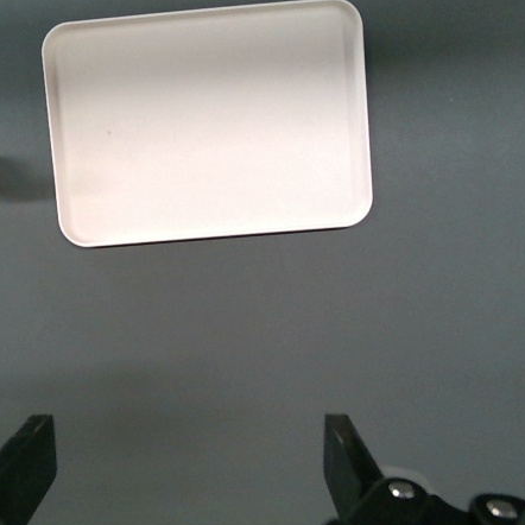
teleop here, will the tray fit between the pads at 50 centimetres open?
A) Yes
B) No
A
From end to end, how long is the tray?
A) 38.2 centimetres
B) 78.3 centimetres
A
